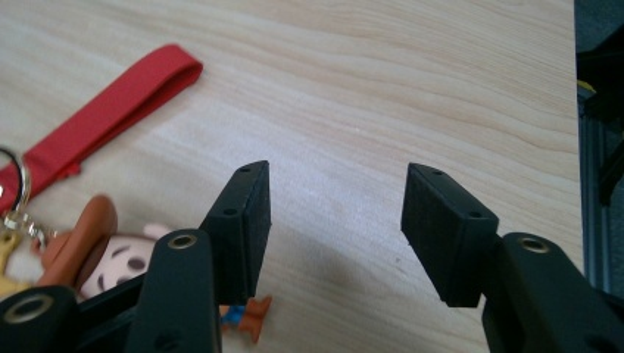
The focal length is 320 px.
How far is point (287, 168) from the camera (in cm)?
14.7
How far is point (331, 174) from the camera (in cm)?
14.9
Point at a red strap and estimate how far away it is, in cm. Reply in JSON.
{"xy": [111, 111], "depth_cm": 13.4}
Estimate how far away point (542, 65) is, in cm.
20.7
